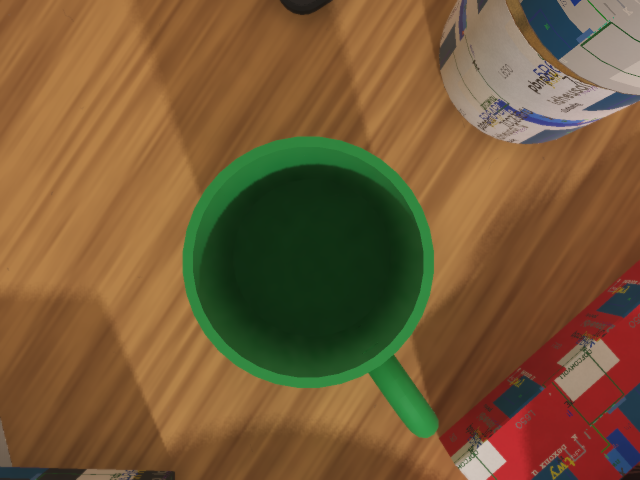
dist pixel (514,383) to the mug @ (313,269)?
9.5 cm

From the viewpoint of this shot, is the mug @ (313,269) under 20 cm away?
No

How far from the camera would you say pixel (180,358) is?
30.5 cm

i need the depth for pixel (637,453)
26.6 cm

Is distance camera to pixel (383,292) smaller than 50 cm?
Yes

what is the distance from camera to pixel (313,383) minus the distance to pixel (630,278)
-8.9 cm

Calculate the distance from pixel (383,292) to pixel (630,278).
10.1 cm

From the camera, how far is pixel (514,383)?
29.1 cm

